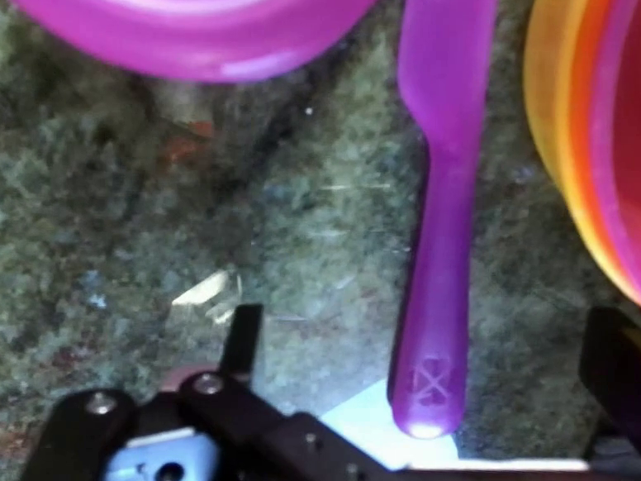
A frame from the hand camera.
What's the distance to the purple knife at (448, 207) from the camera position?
Approx. 16cm
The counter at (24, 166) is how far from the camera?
Approx. 15cm
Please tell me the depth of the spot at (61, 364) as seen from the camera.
Approx. 17cm
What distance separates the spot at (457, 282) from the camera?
Approx. 17cm
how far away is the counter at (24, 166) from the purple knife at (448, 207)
Approx. 11cm
